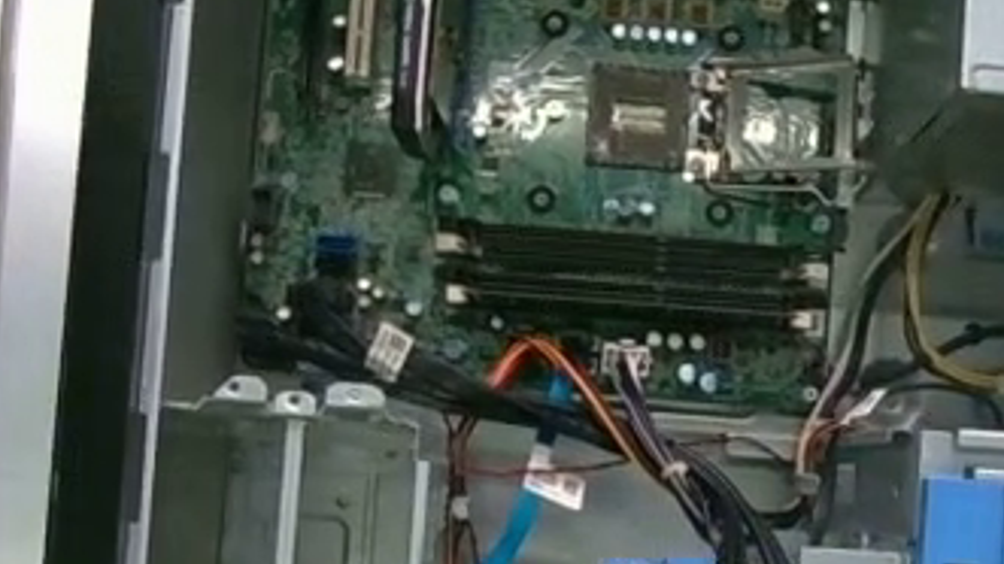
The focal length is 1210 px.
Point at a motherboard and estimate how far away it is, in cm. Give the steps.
Position in the image: (562, 71)
Edges: (267, 49), (859, 128)
Span in pixels = √((859 - 267)² + (128 - 49)²) = 597 px
Real span ≈ 24.7 cm
Distance = focal length × real span / span in pixels = 1210 × 24.7 / 597 = 50.1 cm
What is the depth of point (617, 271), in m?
0.498
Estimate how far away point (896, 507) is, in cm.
37.9
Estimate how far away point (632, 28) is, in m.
0.502
